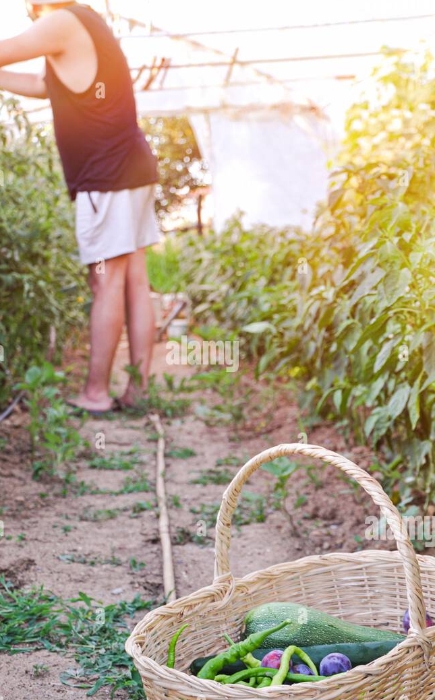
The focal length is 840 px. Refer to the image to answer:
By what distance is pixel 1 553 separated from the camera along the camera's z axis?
2306 millimetres

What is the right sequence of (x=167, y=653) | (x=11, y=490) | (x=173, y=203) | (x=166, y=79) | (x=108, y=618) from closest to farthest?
(x=167, y=653), (x=108, y=618), (x=11, y=490), (x=166, y=79), (x=173, y=203)

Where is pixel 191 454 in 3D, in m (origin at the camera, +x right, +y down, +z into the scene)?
(-0.11, 0.44, 3.52)

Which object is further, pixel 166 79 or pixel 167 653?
pixel 166 79

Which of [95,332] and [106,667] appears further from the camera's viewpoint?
[95,332]

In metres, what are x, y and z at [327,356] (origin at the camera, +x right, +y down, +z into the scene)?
(0.40, 0.02, 3.05)

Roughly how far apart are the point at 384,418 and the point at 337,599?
697mm

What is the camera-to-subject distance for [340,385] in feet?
8.90

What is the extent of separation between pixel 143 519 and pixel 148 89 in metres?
6.45

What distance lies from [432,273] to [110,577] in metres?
1.16

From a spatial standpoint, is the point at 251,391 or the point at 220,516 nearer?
the point at 220,516

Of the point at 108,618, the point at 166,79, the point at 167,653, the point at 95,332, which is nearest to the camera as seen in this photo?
the point at 167,653

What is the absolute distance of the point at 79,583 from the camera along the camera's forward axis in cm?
221

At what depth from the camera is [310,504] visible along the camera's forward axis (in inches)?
112

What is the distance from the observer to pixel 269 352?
3742 mm

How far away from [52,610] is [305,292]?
5.27ft

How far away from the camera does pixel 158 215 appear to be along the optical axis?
17.3m

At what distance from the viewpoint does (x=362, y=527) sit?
254cm

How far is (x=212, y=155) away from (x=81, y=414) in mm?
5854

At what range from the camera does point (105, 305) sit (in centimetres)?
398

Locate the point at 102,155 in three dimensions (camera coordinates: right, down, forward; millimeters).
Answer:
(-527, -890, 3882)

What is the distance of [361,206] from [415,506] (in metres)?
1.10

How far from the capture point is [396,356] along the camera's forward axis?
225 centimetres
